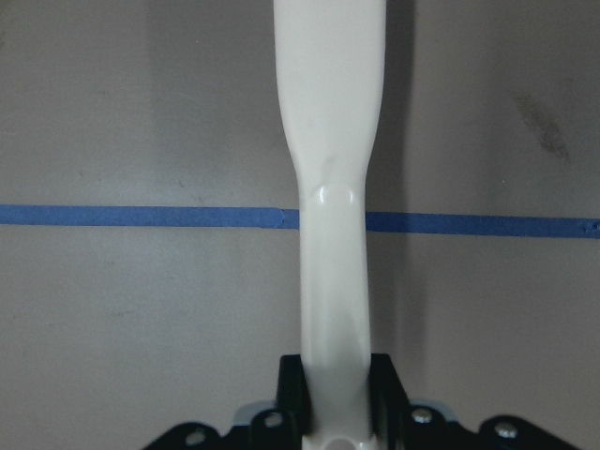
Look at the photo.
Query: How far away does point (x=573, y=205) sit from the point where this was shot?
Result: 21.6 cm.
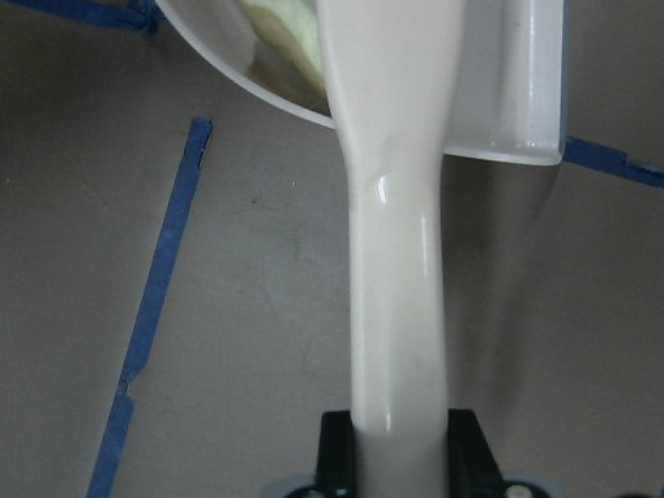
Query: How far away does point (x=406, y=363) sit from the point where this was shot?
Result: 14.5 cm.
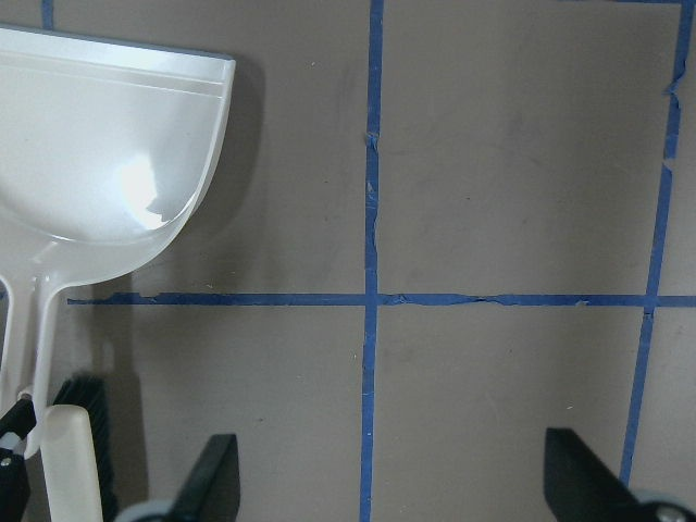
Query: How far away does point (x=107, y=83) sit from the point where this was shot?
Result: 38.4 cm.
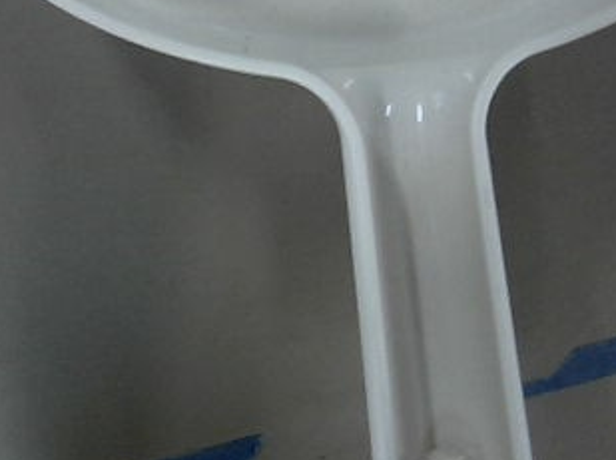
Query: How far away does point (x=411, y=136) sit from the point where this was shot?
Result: 19.0 cm.
